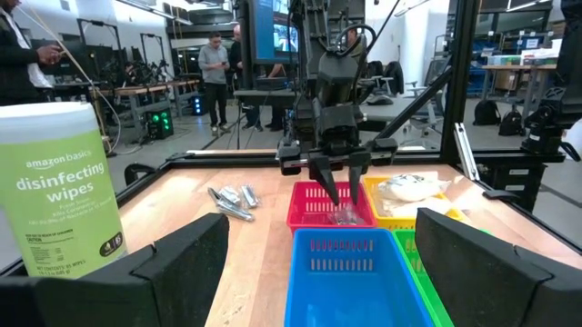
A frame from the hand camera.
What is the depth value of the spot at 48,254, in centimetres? Roughly 29.8 centimetres
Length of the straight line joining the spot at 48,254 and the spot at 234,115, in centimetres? Roughly 501.0 centimetres
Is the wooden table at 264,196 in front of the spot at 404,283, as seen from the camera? No
